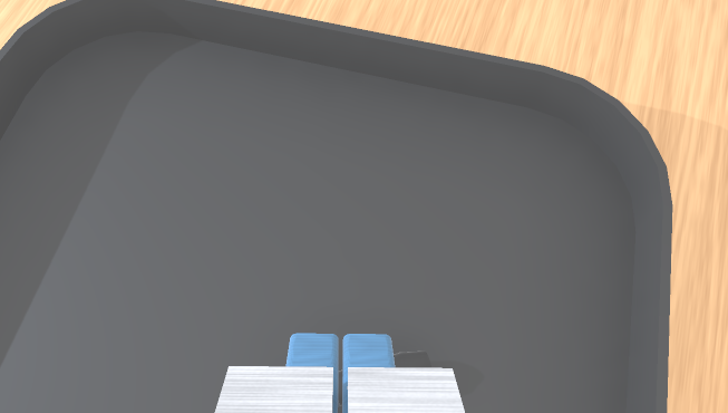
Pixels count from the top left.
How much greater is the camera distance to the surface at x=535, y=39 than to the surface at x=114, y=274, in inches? 2.1 inches
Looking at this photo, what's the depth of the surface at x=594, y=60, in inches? 10.1 inches
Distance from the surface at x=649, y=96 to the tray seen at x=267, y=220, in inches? 5.8 inches
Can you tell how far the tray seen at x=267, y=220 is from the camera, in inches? 8.6 inches
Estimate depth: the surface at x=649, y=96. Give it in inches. 9.9 inches
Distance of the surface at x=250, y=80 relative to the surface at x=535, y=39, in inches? 4.4 inches
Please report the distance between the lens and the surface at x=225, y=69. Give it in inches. 9.7 inches
